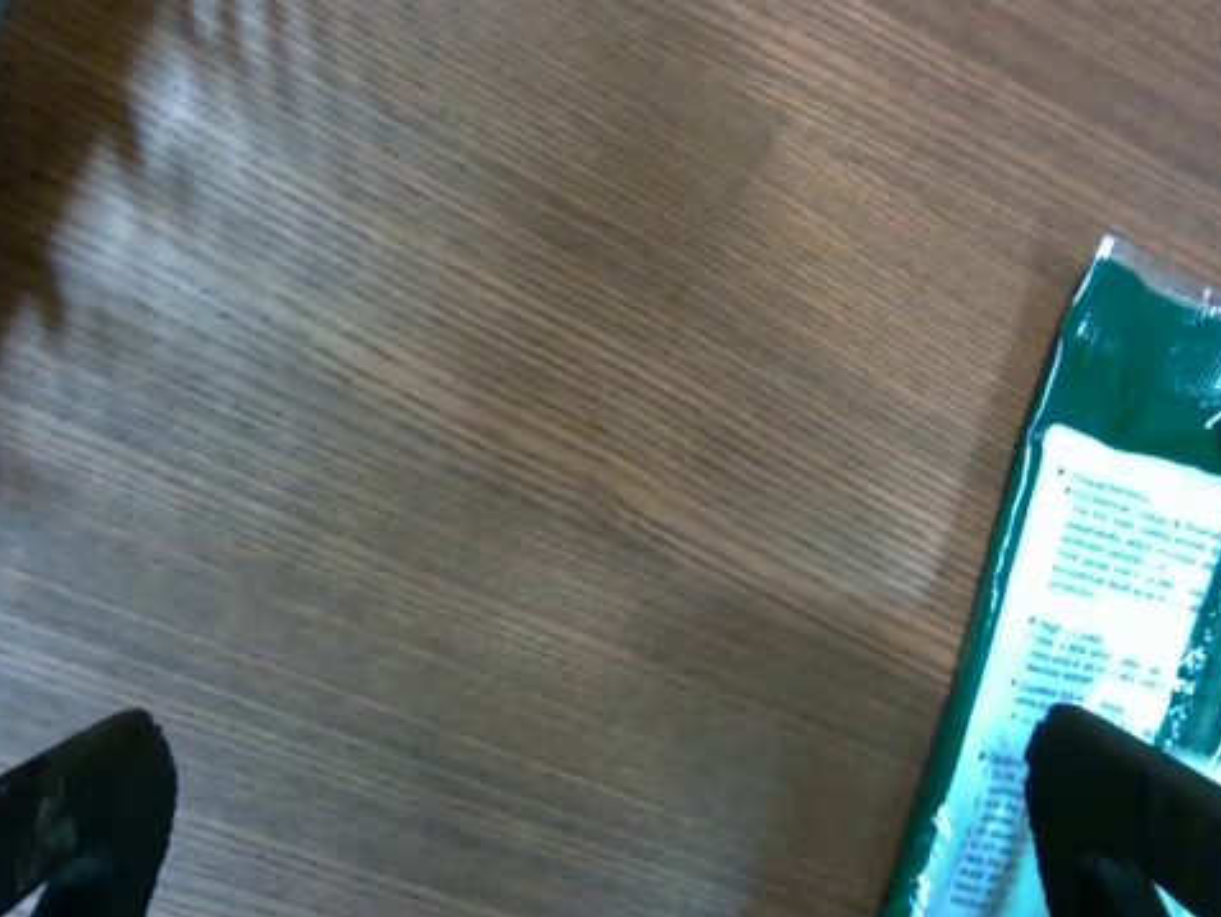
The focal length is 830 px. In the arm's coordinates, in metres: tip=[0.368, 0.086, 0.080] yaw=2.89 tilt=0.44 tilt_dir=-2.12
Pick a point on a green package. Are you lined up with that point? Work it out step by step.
Green package: pixel (1201, 573)
Going straight down, the gripper lands at: (543, 593)
Error right in the image: about 0.161 m
Error up in the image: about 0.004 m
Image right, in the arm's axes = (cos(yaw), sin(yaw)) = (cos(2.89), sin(2.89)) = (-0.969, 0.249)
Image up, in the arm's axes = (-sin(yaw), cos(yaw)) = (-0.249, -0.969)
Move = error right * image right + error up * image up = 0.161 * (-0.969, 0.249) + 0.004 * (-0.249, -0.969) = (-0.157, 0.036) m
New position = tip + move = (0.368, 0.086) + (-0.157, 0.036) = (0.211, 0.122) m
Length of the move = sqrt((-0.157)^2 + 0.036^2) = 0.161 m
Lined up (within 0.02 m)? 0.161 >= 0.02, so no
